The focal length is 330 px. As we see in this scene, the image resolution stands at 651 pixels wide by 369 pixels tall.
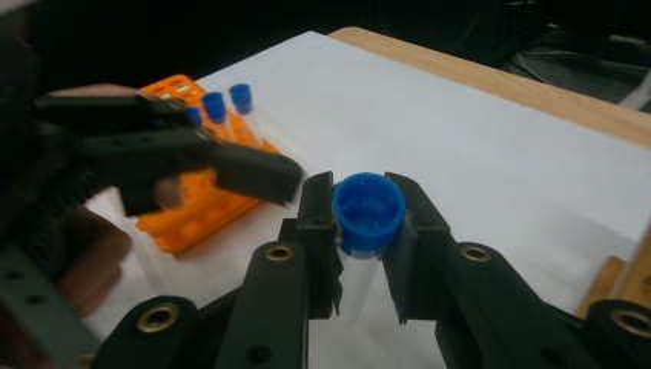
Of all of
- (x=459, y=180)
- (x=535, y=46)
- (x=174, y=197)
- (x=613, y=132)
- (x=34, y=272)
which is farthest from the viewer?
(x=535, y=46)

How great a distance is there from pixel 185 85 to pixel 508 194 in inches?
14.99

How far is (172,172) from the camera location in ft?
0.45

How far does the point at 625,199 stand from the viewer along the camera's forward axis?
27.4cm

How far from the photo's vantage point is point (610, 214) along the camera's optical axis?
0.870 feet

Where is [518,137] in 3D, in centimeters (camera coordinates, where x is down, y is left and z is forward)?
(-4.8, -19.9, 34.2)

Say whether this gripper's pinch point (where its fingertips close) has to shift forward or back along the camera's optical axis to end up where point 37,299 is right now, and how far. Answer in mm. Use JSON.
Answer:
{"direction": "back", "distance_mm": 18}

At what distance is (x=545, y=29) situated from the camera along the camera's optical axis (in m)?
1.79

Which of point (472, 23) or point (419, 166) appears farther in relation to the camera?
point (472, 23)

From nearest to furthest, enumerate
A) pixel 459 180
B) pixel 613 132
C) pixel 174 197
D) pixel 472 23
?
pixel 174 197
pixel 459 180
pixel 613 132
pixel 472 23

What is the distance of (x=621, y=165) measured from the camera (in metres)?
0.30

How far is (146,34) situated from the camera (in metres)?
0.83

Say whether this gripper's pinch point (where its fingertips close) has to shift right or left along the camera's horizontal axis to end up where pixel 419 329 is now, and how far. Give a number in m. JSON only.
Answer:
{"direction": "right", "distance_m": 0.054}

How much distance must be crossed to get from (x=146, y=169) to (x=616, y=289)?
20.6 cm

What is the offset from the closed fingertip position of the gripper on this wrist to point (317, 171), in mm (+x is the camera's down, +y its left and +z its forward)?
(-20, 17, 231)

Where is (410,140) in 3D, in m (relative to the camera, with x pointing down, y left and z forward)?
(-0.047, -0.093, 0.361)

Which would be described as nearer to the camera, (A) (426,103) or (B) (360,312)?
(B) (360,312)

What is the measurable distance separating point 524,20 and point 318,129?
5.601 ft

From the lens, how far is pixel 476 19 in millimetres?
1373

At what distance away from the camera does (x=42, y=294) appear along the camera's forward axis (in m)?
0.10

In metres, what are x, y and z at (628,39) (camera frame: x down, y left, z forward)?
(-0.711, -1.492, 1.634)

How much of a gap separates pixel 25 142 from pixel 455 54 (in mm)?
1650

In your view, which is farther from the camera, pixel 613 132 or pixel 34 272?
pixel 613 132

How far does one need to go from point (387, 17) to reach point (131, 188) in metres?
1.70

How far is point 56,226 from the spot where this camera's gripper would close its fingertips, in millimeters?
109

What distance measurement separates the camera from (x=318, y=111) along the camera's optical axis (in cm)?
42.3

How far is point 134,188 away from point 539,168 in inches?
12.92
